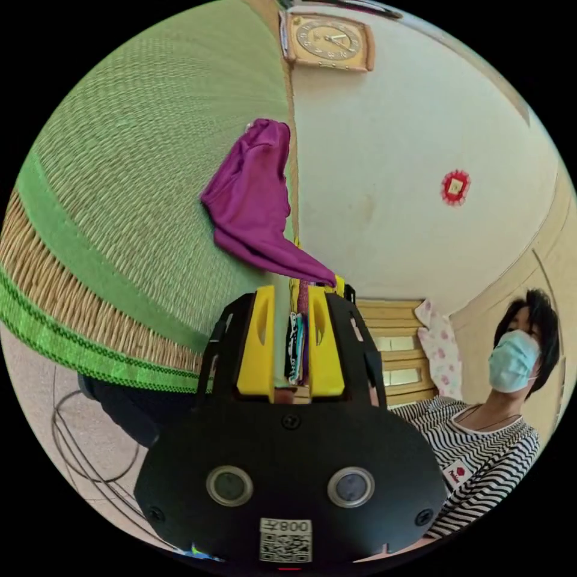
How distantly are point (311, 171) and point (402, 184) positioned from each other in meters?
0.636

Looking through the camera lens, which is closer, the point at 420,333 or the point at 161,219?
the point at 161,219

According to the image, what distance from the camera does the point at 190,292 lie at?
0.149 metres

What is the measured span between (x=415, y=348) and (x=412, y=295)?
69.6 cm

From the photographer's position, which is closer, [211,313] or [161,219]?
[161,219]

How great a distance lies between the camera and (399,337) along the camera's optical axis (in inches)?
70.33

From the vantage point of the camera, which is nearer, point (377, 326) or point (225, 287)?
point (225, 287)

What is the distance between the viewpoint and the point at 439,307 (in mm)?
2130

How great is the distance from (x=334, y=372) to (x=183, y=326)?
136 millimetres

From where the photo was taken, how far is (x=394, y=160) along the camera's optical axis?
74.2cm

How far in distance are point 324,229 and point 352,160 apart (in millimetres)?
577

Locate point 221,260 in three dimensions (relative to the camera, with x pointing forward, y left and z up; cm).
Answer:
(20.4, 9.1, 4.3)

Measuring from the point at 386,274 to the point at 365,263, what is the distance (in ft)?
1.090

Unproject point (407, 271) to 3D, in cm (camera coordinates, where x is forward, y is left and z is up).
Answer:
(157.8, -125.3, 24.6)

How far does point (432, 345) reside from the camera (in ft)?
5.370

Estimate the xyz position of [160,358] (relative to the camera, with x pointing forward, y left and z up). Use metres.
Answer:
(0.103, 0.103, -0.050)

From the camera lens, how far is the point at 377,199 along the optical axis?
1.004m

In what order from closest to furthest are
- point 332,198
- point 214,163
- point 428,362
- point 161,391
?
point 161,391 → point 214,163 → point 332,198 → point 428,362

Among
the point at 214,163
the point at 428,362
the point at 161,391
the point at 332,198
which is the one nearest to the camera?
the point at 161,391

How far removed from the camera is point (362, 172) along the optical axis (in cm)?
86.6

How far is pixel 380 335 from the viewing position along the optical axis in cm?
180.6

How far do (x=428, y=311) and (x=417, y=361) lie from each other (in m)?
0.722

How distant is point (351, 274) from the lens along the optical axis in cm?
171.4
